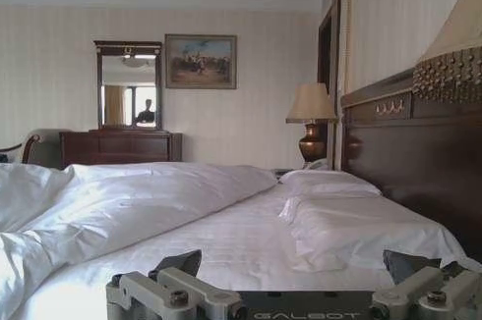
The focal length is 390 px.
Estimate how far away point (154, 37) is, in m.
4.366
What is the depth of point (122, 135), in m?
3.988
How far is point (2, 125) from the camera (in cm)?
440.9
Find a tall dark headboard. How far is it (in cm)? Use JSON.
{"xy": [438, 156], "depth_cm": 132.6}
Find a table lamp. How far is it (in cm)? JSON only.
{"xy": [313, 107], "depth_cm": 309.1}
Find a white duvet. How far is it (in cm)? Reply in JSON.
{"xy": [35, 220], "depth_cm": 114.4}
